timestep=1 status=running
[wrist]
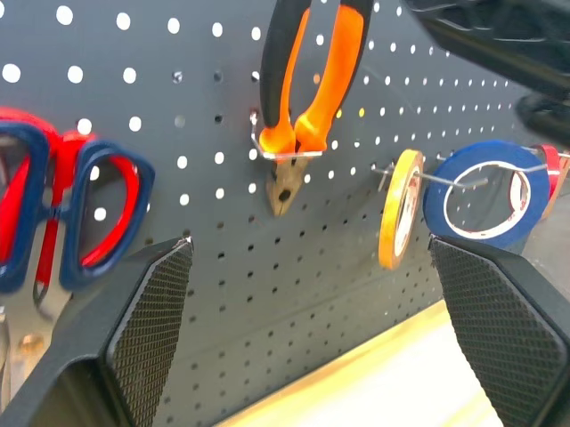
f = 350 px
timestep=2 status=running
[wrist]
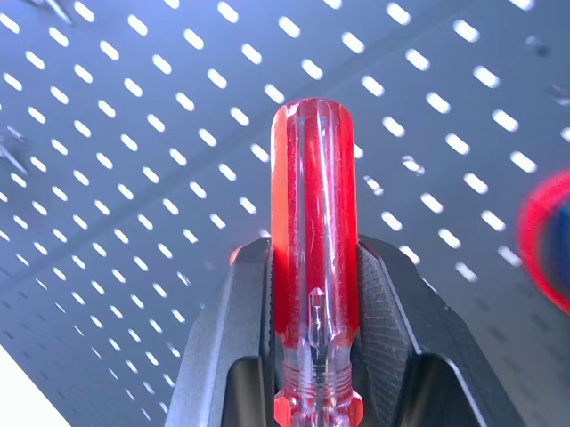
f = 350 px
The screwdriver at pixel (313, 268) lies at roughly 8 centimetres from the camera.
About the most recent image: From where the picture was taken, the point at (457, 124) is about 16 centimetres away.
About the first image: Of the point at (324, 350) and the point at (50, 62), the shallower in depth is the point at (50, 62).
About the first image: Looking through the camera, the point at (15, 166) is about 15 centimetres away.
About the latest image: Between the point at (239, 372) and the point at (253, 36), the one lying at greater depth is the point at (253, 36).
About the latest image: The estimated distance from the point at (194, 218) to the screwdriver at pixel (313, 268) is 14 centimetres.
